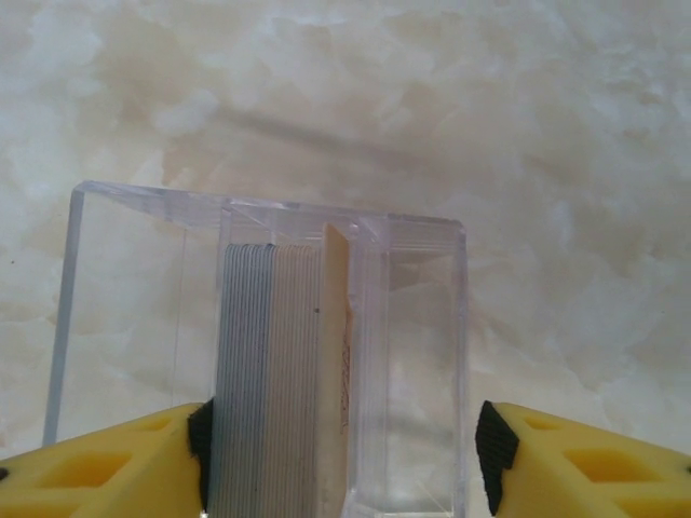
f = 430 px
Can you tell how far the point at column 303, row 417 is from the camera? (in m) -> 0.086 m
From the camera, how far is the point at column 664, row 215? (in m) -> 0.182 m
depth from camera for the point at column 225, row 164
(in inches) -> 6.5 in
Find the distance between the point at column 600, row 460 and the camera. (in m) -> 0.070 m
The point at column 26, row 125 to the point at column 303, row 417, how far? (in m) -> 0.159 m
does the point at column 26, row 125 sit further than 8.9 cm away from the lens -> yes
